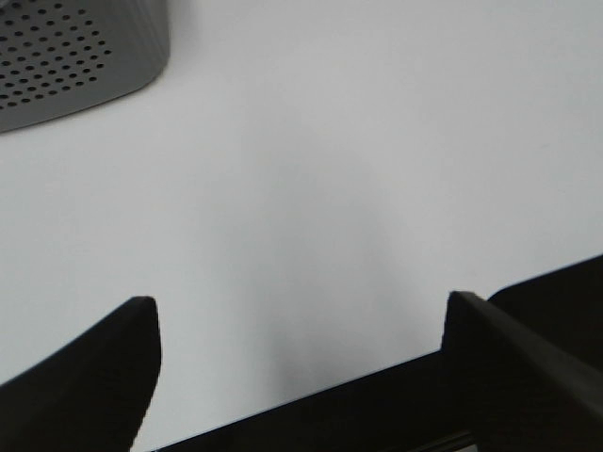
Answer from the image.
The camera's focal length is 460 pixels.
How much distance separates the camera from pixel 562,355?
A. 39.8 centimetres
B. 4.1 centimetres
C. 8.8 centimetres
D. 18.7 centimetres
C. 8.8 centimetres
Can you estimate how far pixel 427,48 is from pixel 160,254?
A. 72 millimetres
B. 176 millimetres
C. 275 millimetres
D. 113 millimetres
C. 275 millimetres
